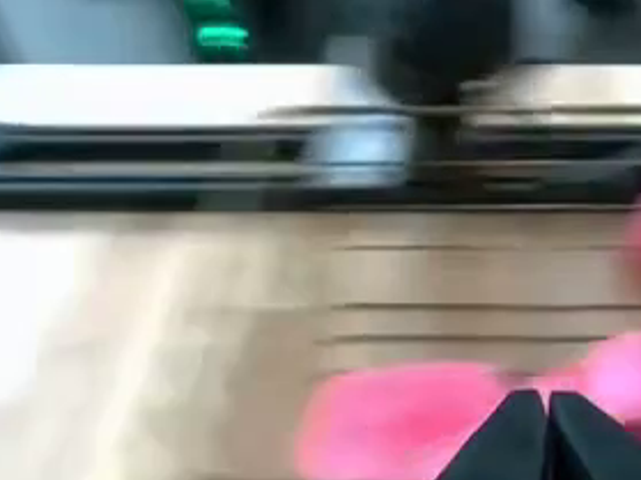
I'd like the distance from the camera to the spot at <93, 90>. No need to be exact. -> 27 inches
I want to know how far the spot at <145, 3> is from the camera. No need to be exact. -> 113 inches
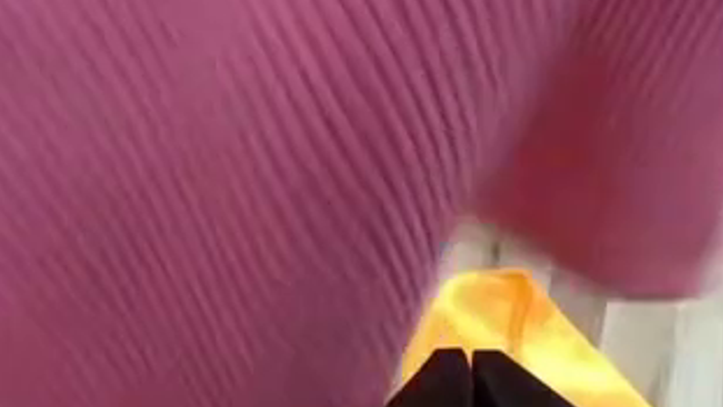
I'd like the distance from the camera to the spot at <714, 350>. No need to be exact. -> 19 inches
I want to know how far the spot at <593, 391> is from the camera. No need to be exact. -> 16 inches
